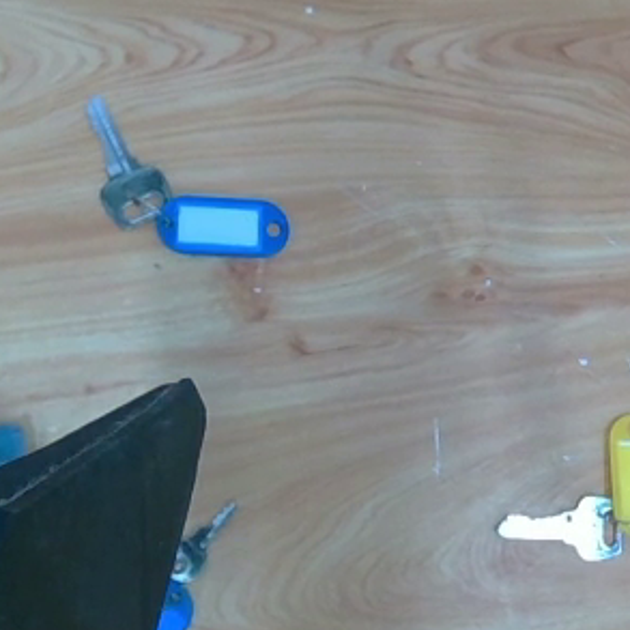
**If you average the pixel positions of the silver key near (579,527) and the blue key near (235,226), is the result to the right or left of the blue key near (235,226)?**
right

**In a copy of this image mirrored left-to-right, is the silver key near (579,527) to the left or right of the blue key near (235,226)?**
left

